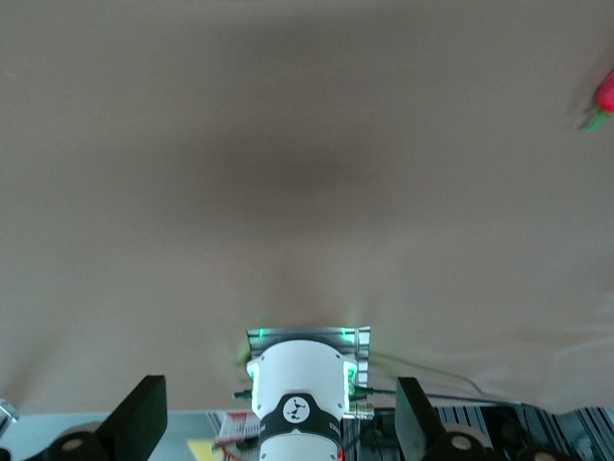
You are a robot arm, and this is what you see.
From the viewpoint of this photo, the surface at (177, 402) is 75.0 cm away.
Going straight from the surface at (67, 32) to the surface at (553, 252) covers 58.8 cm.
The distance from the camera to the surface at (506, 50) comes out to 35.3 cm.
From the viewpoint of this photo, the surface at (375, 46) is 35.2 cm away.
